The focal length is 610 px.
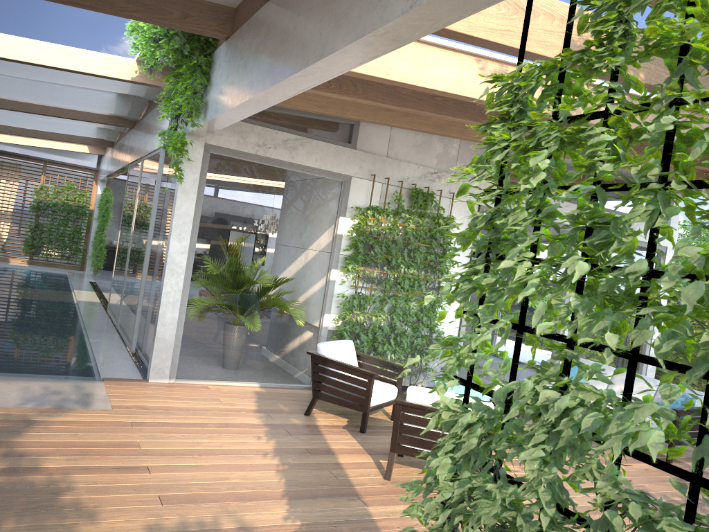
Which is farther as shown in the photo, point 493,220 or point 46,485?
point 46,485

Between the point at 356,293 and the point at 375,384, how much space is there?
4.89ft

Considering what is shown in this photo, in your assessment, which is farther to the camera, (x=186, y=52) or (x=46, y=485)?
(x=186, y=52)

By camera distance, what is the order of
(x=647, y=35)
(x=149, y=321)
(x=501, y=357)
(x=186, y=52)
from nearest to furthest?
(x=647, y=35) → (x=501, y=357) → (x=186, y=52) → (x=149, y=321)

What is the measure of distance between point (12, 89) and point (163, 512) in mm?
8285

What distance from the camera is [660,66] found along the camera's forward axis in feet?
15.3

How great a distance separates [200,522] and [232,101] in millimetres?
3129

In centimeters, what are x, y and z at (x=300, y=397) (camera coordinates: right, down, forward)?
(-62, 150, 698)

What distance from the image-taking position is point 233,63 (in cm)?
509

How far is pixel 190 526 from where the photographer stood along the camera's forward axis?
11.6 ft

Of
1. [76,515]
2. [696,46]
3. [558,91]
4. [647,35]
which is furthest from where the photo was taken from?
[76,515]

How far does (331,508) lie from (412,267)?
13.7ft

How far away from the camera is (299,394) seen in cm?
714

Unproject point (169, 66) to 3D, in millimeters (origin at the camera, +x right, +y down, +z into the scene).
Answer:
(-2141, -2301, 7097)

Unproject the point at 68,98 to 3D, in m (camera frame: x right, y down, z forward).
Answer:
(-4.57, -2.68, 9.81)

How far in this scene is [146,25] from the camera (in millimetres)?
5862

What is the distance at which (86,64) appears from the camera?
7.27m

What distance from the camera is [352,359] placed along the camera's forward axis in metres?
6.70

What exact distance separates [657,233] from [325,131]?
6178mm

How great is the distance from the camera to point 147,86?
8355mm

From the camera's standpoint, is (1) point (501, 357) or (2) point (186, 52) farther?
(2) point (186, 52)

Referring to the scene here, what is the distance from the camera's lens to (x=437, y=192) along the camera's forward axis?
26.5 feet

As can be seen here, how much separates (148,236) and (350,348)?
3220 mm
